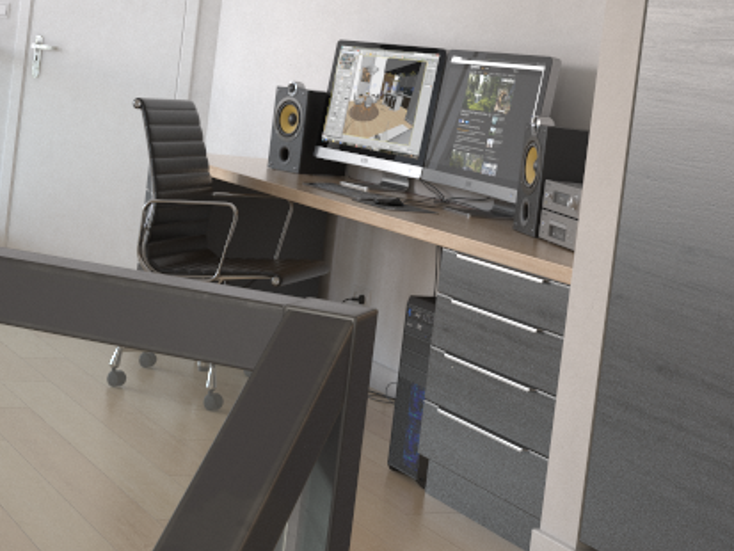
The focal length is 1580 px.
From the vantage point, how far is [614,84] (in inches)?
150

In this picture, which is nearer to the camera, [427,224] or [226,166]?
[427,224]

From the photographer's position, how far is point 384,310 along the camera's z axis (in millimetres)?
5955

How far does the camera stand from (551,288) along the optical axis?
13.2 feet

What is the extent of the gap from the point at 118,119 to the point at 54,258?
6.60 metres

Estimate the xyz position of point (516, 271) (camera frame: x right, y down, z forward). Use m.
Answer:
(0.39, -0.01, 4.15)

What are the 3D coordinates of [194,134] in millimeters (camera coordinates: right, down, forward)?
(-626, -512, 5685)

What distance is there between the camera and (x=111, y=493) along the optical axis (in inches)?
46.4

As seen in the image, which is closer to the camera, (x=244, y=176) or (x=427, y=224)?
(x=427, y=224)

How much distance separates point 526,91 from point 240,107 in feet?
8.34

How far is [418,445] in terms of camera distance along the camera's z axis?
182 inches

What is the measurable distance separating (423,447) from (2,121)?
408 cm

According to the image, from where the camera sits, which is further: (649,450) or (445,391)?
(445,391)

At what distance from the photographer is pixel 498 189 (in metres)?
4.98

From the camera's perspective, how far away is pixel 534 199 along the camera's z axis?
15.2ft

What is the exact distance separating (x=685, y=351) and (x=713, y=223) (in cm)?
29

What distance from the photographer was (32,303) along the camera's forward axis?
1.16 meters

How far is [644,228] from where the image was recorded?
370 centimetres

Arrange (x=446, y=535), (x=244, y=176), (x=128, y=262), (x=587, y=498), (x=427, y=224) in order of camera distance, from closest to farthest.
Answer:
(x=587, y=498) < (x=446, y=535) < (x=427, y=224) < (x=244, y=176) < (x=128, y=262)

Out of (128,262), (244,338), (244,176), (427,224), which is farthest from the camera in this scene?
(128,262)

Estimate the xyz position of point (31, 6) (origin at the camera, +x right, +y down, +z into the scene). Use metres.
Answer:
(-1.69, -1.35, 7.75)

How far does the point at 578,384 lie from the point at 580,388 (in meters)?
0.01

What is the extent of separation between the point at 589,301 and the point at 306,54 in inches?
120
